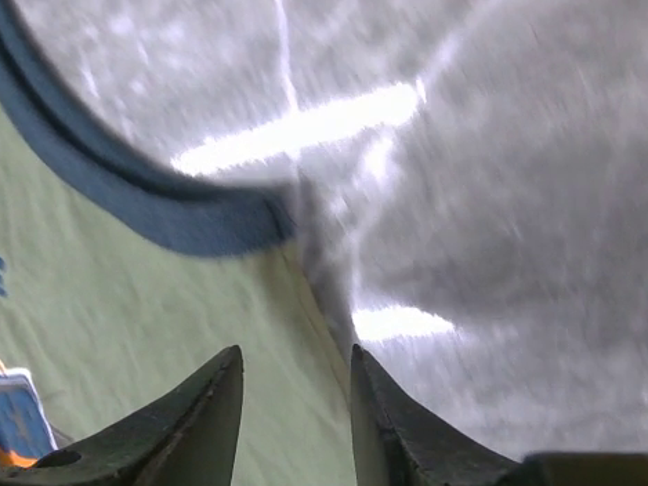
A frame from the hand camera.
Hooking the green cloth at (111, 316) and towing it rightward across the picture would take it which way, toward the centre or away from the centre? toward the centre
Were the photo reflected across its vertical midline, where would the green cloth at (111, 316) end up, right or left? right
